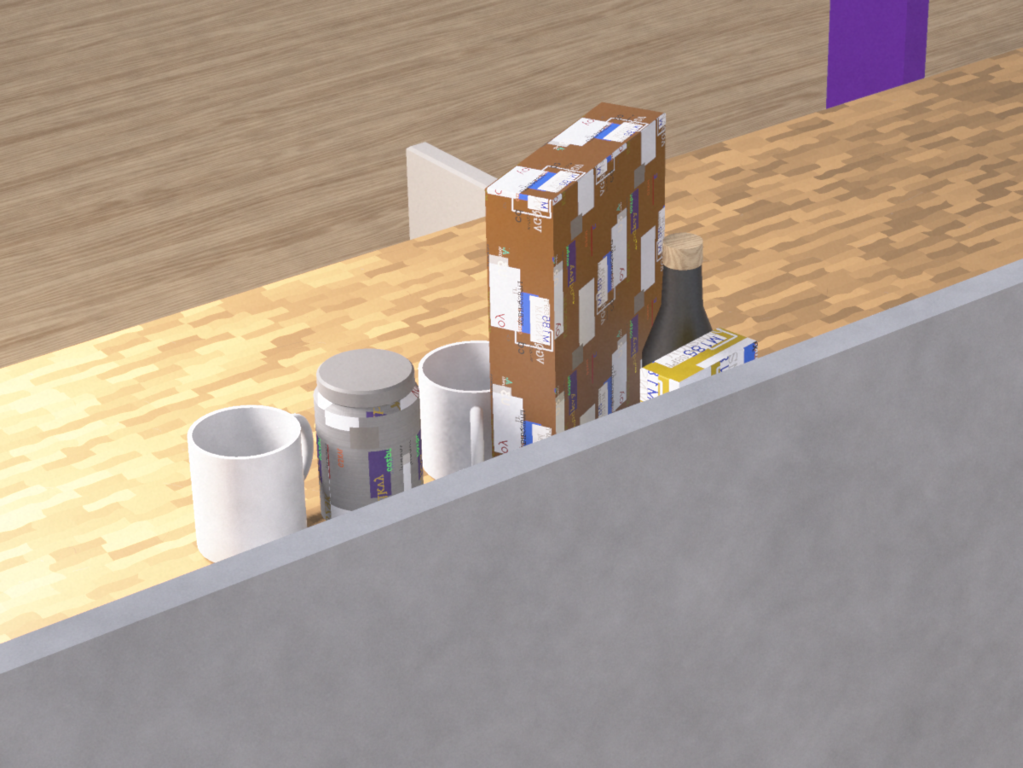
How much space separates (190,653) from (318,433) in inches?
35.09

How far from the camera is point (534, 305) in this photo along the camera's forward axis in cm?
190.9

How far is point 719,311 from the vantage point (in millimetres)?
2322

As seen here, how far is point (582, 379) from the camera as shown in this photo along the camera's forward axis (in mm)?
1974

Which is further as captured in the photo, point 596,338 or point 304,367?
point 304,367

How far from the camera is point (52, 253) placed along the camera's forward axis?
4021 mm

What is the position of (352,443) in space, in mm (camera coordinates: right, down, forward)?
(-121, 45, 1931)

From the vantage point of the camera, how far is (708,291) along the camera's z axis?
2.36 m

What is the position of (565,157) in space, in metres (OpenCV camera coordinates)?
(0.041, -0.172, 1.934)

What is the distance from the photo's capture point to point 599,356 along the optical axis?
199.4 cm

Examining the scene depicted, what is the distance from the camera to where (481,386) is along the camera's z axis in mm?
2095

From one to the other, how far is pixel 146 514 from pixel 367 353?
22.3cm

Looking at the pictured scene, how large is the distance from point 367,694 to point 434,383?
2.915ft

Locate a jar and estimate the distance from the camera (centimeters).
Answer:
(367, 429), 192.4 centimeters

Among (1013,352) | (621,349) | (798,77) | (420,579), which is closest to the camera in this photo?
(420,579)

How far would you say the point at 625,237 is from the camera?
1992mm

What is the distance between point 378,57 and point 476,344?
2779mm
